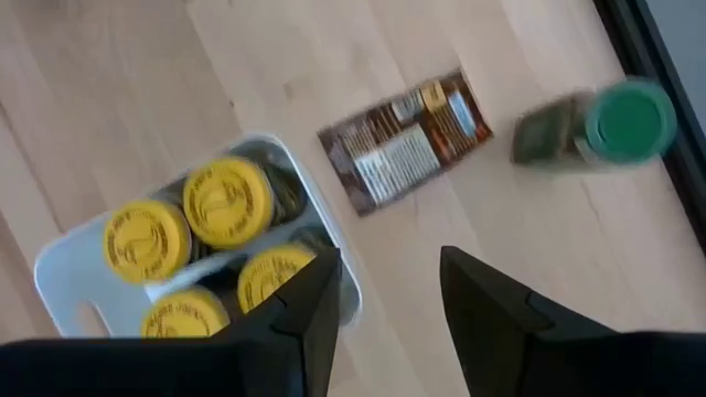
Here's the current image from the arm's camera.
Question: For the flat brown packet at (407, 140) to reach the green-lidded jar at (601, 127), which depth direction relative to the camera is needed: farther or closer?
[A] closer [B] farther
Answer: A

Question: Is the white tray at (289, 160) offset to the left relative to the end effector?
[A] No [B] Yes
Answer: B

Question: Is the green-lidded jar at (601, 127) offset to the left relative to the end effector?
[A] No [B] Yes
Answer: A

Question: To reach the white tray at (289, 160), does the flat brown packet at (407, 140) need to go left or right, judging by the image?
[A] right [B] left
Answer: B

